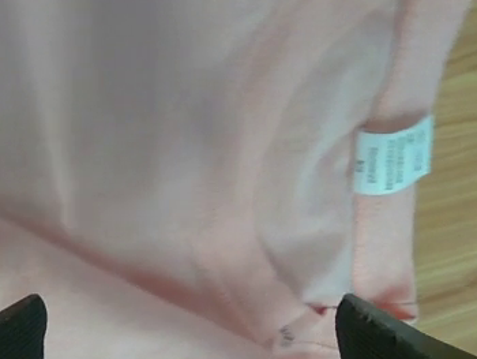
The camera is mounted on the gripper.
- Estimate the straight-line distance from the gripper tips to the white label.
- 0.099 m.
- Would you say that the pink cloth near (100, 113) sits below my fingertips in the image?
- No.
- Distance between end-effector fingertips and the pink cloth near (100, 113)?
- 0.064 m.
